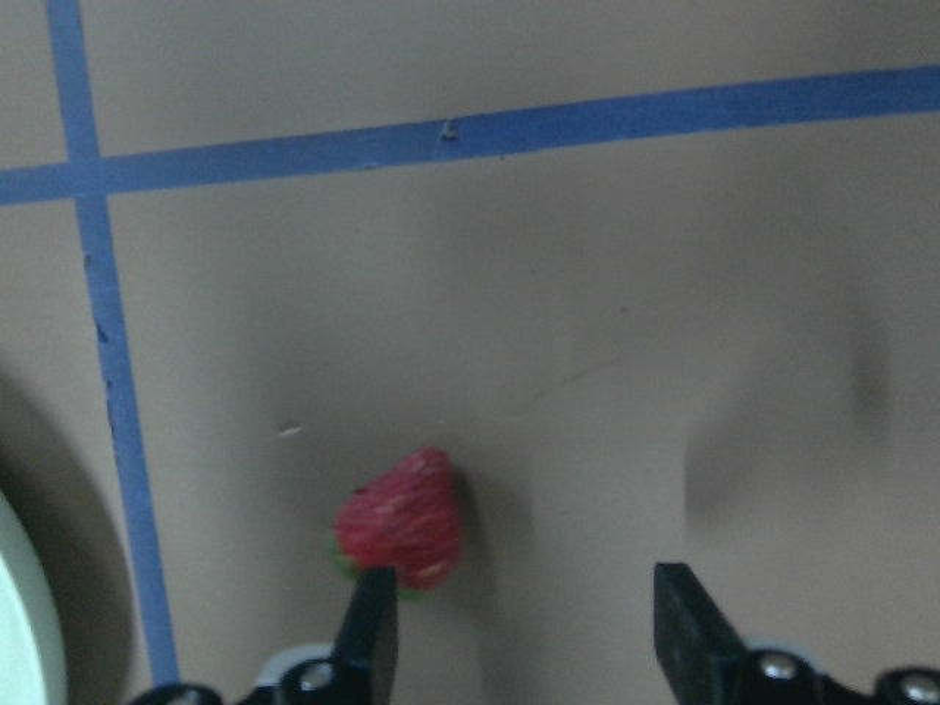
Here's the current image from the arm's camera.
Q1. How far should the jaws open to grab the red strawberry @ (x=400, y=522), in mm? Reply in plain English.
A1. I'd say 32 millimeters.

Q2. The red strawberry @ (x=400, y=522) — depth, in mm? Reply in plain English.
A2. 174 millimeters from the camera.

